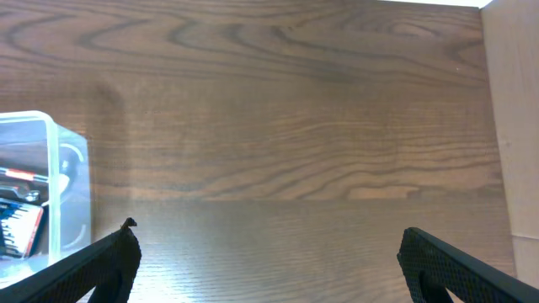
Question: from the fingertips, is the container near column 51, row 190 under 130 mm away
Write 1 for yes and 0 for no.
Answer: 0

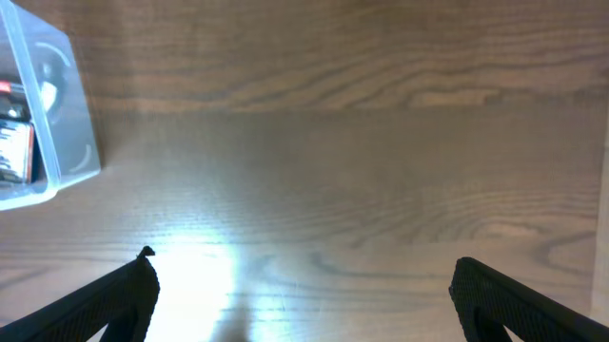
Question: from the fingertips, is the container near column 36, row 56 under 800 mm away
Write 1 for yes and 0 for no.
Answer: 1

